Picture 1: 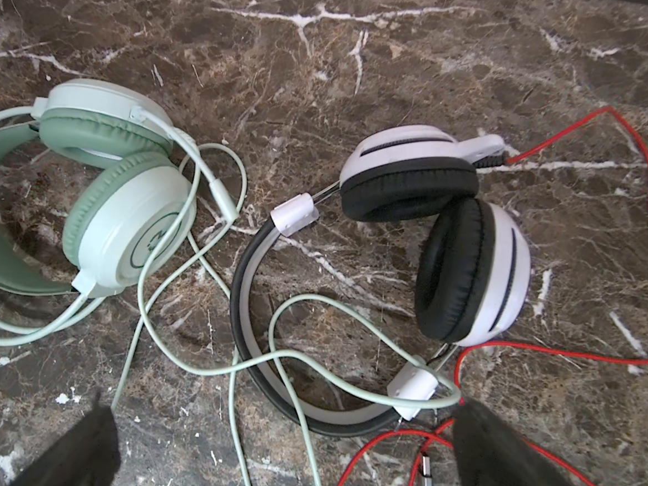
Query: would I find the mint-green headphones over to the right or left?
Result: left
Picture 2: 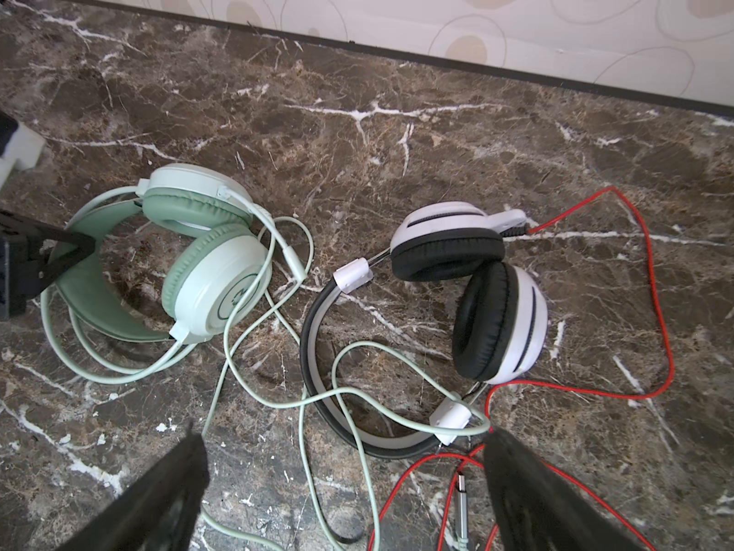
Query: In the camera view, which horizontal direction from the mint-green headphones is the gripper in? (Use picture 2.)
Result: right
